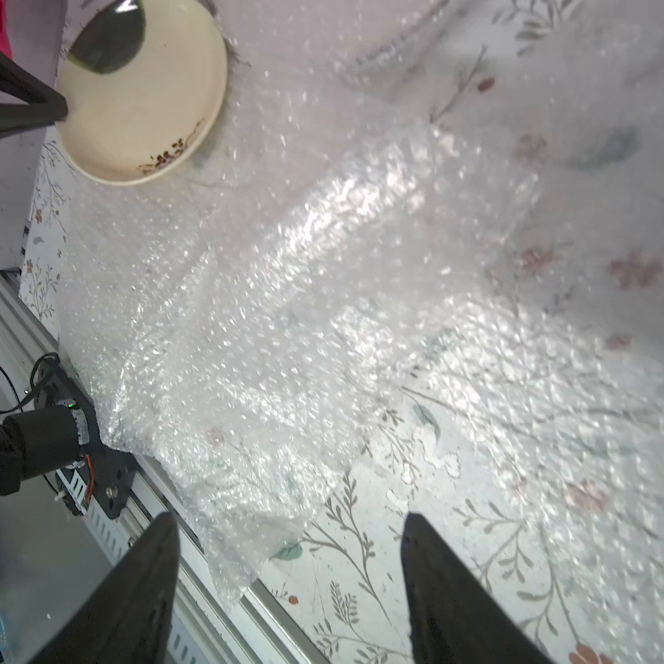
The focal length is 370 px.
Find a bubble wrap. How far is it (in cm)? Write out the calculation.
Position in the image: (258, 280)
Endpoints: (127, 448), (368, 99)
Span in the image = sqrt((368 - 127)^2 + (448 - 99)^2) = 424 px
Actual span ≈ 33.8 cm
Distance from the camera = focal length * actual span / span in the image = 370 * 33.8 / 424 = 29.5 cm
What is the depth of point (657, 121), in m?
0.153
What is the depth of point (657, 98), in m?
0.153
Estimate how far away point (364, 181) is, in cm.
22.3
